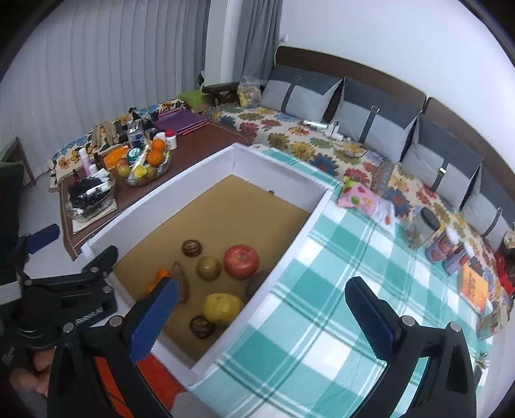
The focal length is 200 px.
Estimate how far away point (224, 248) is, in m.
0.426
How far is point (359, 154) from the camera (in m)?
1.024
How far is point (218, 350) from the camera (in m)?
0.208
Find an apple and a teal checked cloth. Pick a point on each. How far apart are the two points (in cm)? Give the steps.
Apple: pixel (240, 258), depth ≈ 35.5 cm
Teal checked cloth: pixel (303, 357), depth ≈ 28.9 cm
Gap in the image plane ≈ 20.9 cm
Depth gap = 35.5 − 28.9 = 6.6 cm
Total distance = √(gap in the image plane² + depth gap²) = √(20.9² + 6.6²) = 21.9 cm
